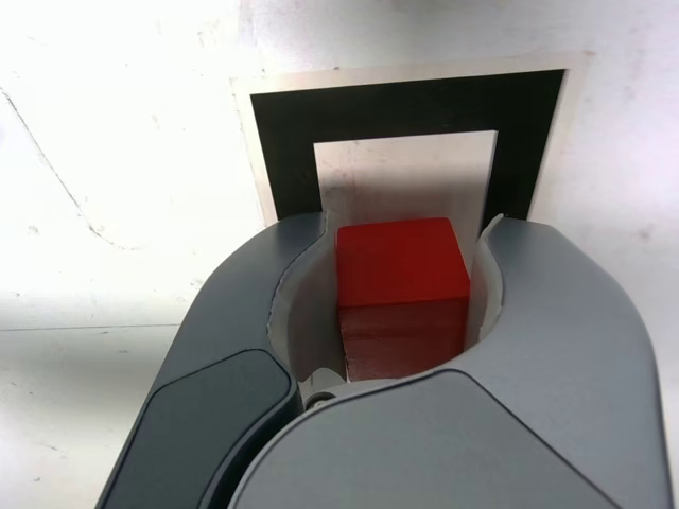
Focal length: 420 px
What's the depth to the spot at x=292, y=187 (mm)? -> 153 mm
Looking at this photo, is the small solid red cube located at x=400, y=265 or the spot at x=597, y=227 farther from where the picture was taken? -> the spot at x=597, y=227
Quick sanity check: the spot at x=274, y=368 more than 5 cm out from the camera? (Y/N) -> Y
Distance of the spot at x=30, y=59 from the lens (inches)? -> 4.9 in
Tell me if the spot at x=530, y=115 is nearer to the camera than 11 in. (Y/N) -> Y
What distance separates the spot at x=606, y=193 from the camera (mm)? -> 152 mm
